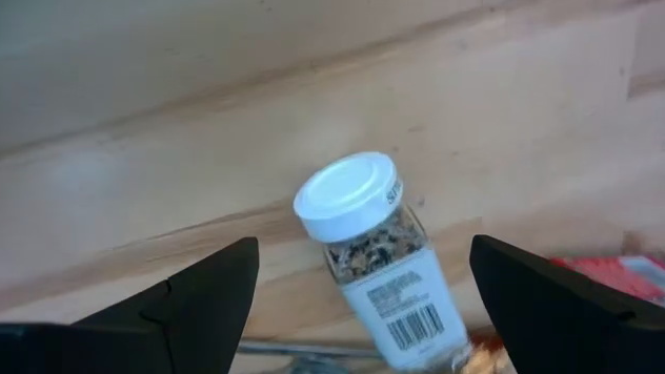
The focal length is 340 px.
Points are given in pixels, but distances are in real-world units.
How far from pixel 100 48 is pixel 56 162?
0.173ft

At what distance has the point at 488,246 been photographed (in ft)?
0.315

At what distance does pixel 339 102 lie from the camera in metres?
0.149

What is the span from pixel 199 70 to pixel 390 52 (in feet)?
0.258

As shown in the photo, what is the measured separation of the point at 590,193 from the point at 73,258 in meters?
0.274

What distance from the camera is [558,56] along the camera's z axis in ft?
0.508

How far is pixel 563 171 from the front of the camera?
0.182 metres

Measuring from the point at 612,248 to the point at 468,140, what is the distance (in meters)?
0.136

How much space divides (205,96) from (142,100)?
0.025 meters

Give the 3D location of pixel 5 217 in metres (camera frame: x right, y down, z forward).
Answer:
(-0.143, 0.014, 0.149)

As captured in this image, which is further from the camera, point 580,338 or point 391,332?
point 391,332

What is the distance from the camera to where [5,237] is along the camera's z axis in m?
0.152

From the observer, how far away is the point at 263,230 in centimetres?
17.0

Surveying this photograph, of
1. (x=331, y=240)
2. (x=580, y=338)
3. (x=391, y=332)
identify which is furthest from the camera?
(x=391, y=332)

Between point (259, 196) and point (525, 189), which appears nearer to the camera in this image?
point (259, 196)

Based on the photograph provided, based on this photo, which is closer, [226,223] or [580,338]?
[580,338]

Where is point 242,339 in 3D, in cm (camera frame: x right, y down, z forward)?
(-5.3, 9.0, 19.8)

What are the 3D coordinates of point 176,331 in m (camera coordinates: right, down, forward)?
(-0.029, 0.027, 0.062)

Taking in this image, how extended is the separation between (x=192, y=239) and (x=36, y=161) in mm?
70

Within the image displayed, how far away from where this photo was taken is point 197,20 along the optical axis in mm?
128

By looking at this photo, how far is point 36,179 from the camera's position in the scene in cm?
14.4

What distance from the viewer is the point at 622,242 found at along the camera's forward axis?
21.1cm

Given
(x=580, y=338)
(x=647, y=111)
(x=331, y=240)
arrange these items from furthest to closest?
1. (x=647, y=111)
2. (x=331, y=240)
3. (x=580, y=338)
